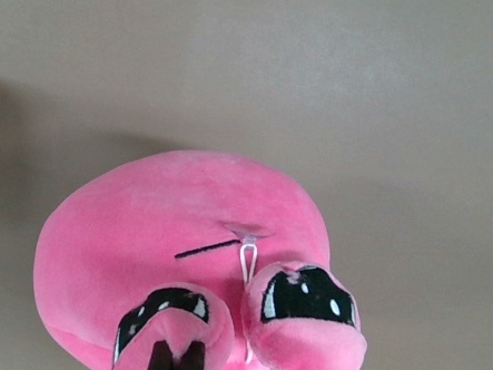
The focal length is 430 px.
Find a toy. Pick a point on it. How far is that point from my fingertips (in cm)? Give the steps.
Where the fingertips would meet: pixel (179, 365), depth ≈ 16.4 cm
Toy: pixel (180, 247), depth ≈ 21.4 cm
Forward = object depth - fingertip depth = 21.4 - 16.4 = 5.0 cm
Right of the fingertips ≈ -0.2 cm
Down from the fingertips ≈ -4.0 cm
Straight-line distance = sqrt(forward^2 + right^2 + down^2) = sqrt(5.0^2 + (-0.2)^2 + (-4.0)^2) = 6.4 cm
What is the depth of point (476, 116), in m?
0.479
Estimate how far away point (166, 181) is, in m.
0.235
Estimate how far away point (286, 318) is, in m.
0.172
